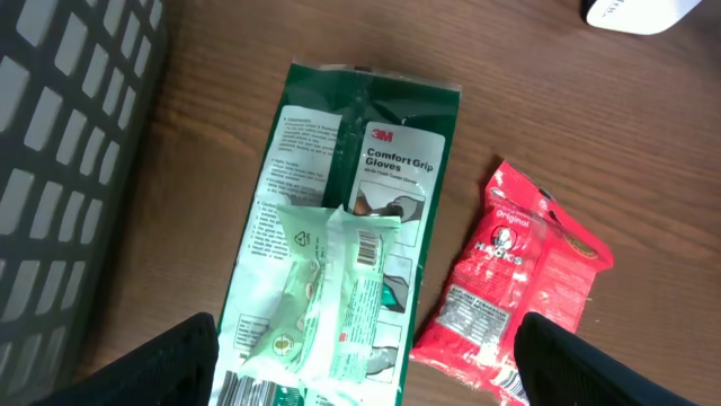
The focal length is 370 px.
Question: The light green packet relative to the end effector axis, up/down, as seen from the wrist camera?
[A] 10.1 cm down [B] 10.1 cm up
Answer: A

Question: sideways move needed to align with the light green packet?
[A] 3.0 cm left [B] 3.0 cm right
Answer: A

Question: Tell me the distance from the viewpoint to the light green packet.
[A] 21.6 cm [B] 6.6 cm [C] 11.9 cm
Answer: A

